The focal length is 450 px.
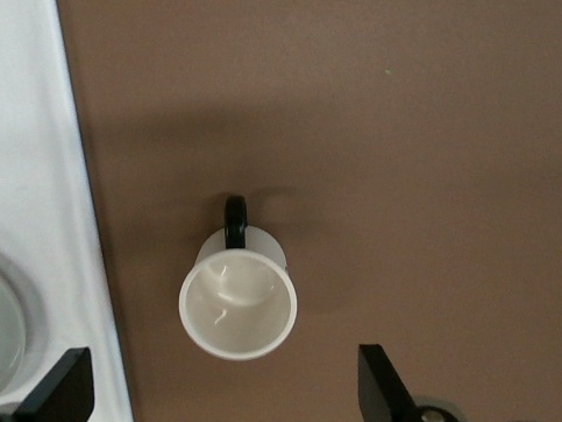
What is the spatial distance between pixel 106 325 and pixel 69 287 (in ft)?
0.180

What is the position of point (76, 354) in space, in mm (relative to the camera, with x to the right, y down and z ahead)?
(-63, 44, 137)

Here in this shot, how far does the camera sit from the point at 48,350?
0.463 m

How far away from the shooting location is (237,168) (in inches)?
16.66

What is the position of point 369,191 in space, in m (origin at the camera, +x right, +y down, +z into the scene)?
(0.083, -0.018, 0.432)

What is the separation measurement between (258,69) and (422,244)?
0.228m

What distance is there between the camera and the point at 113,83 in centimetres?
39.9

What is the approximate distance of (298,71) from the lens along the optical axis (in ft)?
1.315

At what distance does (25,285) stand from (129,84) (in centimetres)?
23.1

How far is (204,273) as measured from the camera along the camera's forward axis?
17.46 inches

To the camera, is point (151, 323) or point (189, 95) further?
point (151, 323)

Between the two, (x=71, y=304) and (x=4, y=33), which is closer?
(x=4, y=33)

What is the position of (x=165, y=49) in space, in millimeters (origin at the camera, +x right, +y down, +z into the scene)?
(-103, -145, 392)

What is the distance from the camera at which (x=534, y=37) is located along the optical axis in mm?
399

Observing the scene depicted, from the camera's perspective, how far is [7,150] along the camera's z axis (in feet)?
1.345

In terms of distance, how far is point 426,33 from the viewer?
395mm

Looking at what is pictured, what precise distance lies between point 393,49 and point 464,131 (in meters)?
0.100

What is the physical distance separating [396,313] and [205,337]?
7.74 inches

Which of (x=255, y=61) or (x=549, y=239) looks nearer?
(x=255, y=61)

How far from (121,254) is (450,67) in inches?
14.06

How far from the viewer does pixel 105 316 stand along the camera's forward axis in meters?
0.456
